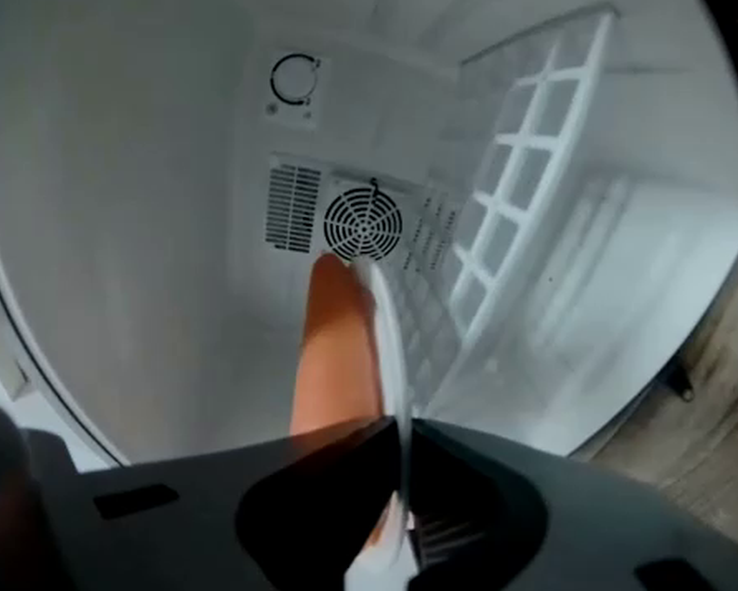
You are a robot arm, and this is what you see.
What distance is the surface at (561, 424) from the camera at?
roughly 20.4 cm
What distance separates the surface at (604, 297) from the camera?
roughly 14.3 cm
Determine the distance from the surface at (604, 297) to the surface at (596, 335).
roughly 3.5 cm
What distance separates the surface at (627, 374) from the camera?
roughly 15.4 cm
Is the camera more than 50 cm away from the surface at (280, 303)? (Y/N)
N
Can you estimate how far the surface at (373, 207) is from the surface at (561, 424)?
roughly 30.7 cm
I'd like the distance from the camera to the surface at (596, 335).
roughly 15.6 cm
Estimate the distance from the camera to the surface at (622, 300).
roughly 13.2 cm
